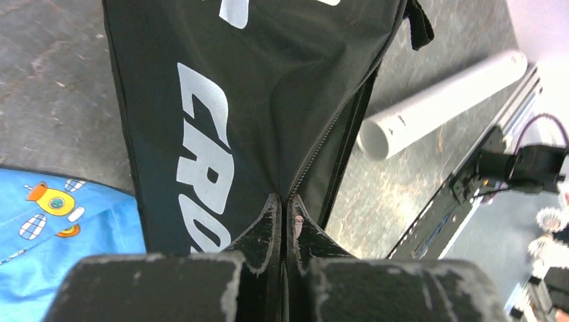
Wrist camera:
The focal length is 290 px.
1. Please determine how far apart the bag at <245, 74> and the long white tube at <392, 129> are. Reply in plain English.
Just about 29.1 centimeters.
2. Could you tell me the width of the long white tube? Reply in plain English.
Close to 6.0 centimeters.
3. What's nearer the camera in this picture, the bag at <245, 74> or the long white tube? Reply in plain English.
I'd say the bag.
